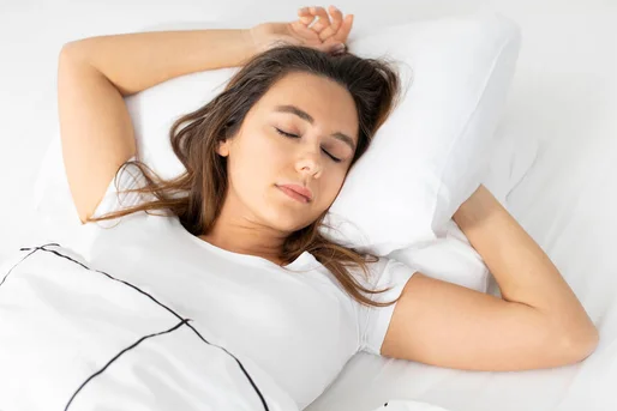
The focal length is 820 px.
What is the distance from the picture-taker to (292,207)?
1374mm

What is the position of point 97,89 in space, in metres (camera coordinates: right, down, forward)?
(-0.41, -0.23, 1.60)

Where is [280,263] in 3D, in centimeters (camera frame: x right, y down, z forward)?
(-5, 10, 148)

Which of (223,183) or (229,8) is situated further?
(229,8)

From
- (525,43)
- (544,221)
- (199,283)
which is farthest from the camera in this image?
(525,43)

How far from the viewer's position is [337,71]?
4.95 ft

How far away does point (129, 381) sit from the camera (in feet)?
3.56

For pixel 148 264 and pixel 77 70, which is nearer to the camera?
pixel 148 264

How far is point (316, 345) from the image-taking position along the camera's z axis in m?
1.30

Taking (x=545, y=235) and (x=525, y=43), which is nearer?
(x=545, y=235)

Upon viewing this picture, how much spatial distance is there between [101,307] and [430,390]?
0.54m

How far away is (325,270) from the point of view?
4.64ft

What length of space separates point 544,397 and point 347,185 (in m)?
0.48

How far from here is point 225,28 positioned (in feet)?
5.99

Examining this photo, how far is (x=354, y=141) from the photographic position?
1.45m

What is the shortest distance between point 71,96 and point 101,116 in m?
0.08

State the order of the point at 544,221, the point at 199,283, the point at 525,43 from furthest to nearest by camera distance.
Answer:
the point at 525,43, the point at 544,221, the point at 199,283

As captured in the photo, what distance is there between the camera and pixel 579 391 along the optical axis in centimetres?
130

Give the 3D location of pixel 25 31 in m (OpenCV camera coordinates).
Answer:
(-0.71, -0.44, 2.06)

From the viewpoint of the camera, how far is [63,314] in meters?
1.16

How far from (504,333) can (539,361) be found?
0.24 ft

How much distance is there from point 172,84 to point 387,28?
1.46ft

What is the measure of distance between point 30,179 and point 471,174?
922mm
